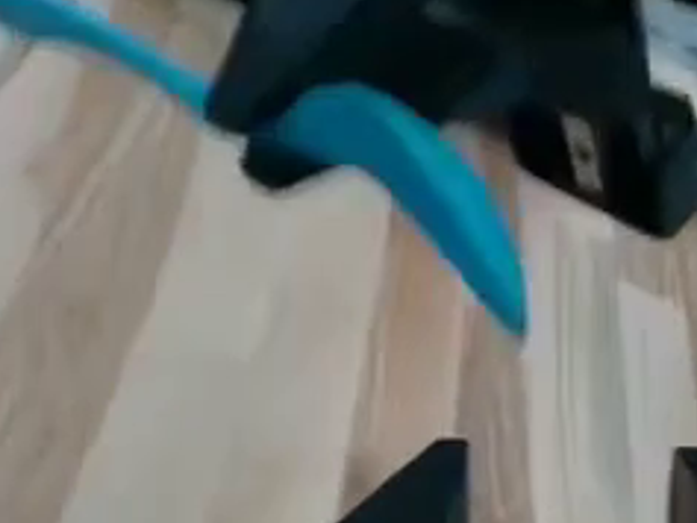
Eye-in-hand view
<question>The point at 654,424 is how far from the camera?
(A) 5.0 inches (B) 17.4 inches (C) 9.4 inches</question>
<answer>B</answer>
<question>Camera distance of the point at 169,374?
(A) 21.6 inches (B) 14.5 inches</question>
<answer>B</answer>
<question>At what distance from the camera does the point at 557,401 appear?
(A) 27.7 inches (B) 16.9 inches (C) 45.2 inches</question>
<answer>B</answer>
<question>what is distance of the point at 207,4 to the camera
(A) 47.6 inches (B) 70.7 inches (C) 32.1 inches (D) 21.6 inches</question>
<answer>D</answer>
